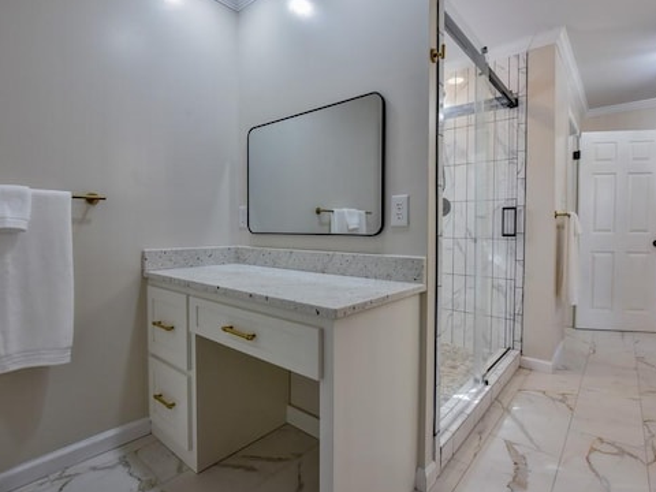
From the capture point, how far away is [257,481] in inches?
56.9

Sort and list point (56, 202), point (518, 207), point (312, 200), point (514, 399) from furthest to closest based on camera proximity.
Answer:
point (518, 207)
point (514, 399)
point (312, 200)
point (56, 202)

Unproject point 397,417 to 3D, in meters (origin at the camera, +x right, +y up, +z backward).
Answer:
(0.24, -0.59, -1.26)

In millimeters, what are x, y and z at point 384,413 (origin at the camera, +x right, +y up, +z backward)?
(185, -547, -1192)

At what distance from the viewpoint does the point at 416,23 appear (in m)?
1.33

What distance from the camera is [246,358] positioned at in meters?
1.65

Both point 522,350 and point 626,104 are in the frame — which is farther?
point 626,104

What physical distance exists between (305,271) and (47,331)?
104cm

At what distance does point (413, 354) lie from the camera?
1339 millimetres

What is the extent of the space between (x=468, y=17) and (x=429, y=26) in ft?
4.14

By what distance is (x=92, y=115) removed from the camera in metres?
1.53

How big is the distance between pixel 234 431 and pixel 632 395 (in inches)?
90.9

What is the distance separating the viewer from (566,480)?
4.76 feet

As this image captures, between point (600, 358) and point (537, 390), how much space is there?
3.20 feet

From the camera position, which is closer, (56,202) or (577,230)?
(56,202)

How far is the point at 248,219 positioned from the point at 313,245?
51cm

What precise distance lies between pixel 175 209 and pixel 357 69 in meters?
1.10

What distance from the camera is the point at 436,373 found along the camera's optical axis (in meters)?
1.46

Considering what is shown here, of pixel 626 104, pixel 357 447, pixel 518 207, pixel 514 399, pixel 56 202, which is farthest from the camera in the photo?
pixel 626 104

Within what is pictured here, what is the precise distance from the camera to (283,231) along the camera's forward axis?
1.86 meters

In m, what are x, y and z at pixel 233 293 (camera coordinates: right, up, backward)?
(-0.32, -0.16, -1.21)

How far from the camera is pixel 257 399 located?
67.7 inches
